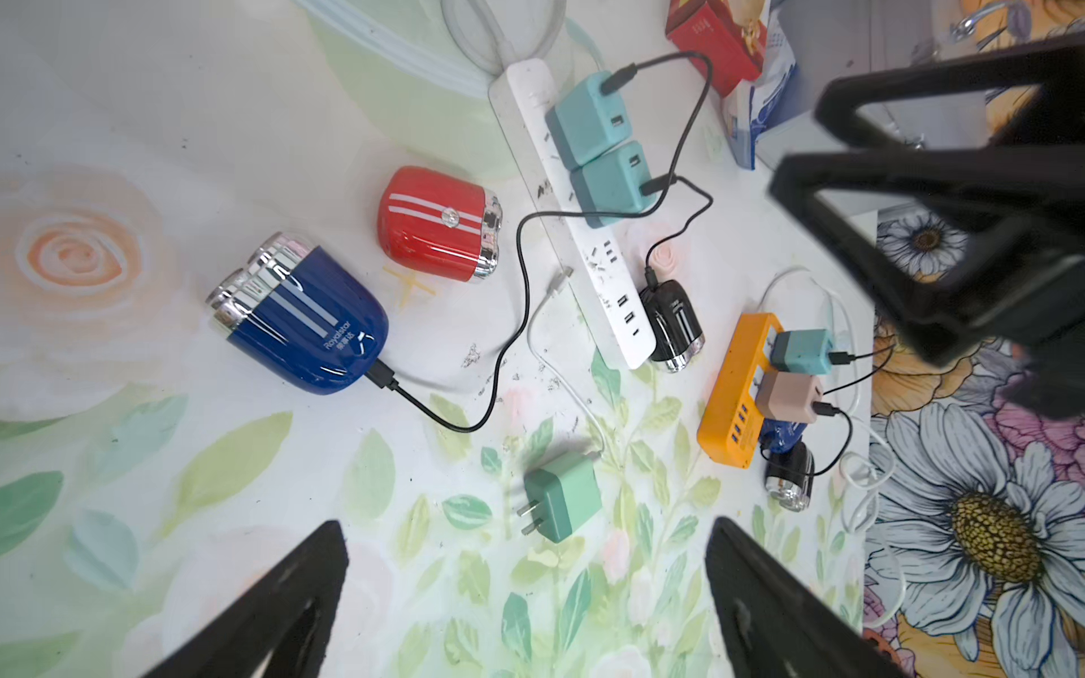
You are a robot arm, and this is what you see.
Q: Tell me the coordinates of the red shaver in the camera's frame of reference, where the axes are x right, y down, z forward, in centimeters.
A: [-5.1, -5.6, 21.1]
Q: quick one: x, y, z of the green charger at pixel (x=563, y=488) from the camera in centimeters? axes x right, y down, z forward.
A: [2.2, 10.1, 25.5]
